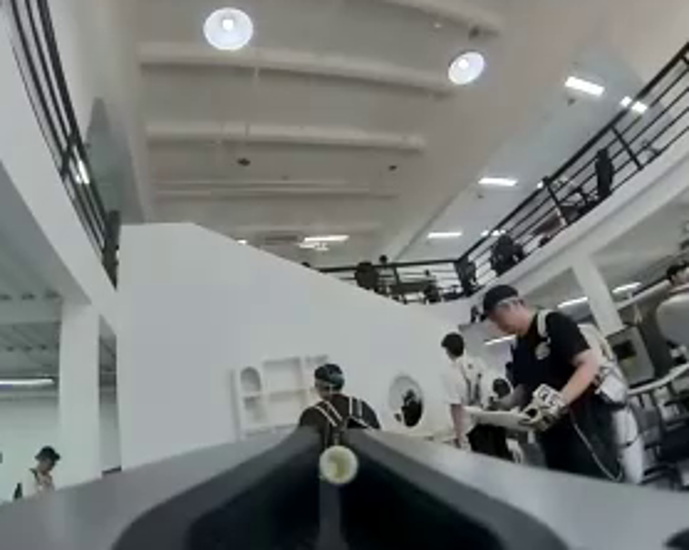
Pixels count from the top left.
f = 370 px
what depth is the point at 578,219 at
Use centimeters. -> 521 cm
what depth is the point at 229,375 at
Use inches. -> 147 in
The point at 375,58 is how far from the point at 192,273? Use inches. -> 191 in
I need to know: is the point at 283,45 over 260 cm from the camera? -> yes
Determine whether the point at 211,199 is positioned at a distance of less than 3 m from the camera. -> no
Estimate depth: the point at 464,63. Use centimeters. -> 456 cm
